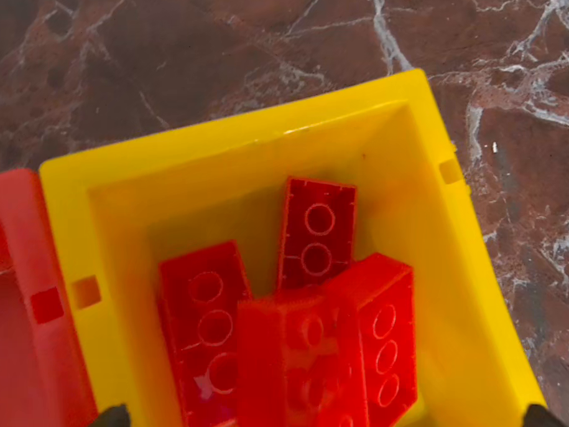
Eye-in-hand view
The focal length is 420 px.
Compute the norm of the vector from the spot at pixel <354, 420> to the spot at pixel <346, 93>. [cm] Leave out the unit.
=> 11
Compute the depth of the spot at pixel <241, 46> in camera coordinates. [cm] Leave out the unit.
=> 21
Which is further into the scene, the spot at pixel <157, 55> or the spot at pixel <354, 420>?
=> spot at pixel <157, 55>
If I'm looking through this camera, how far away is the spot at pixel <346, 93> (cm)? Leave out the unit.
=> 13
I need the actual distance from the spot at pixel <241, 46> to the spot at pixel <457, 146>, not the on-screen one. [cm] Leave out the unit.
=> 12
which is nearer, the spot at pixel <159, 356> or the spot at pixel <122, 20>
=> spot at pixel <159, 356>
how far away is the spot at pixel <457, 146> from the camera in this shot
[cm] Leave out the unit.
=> 22
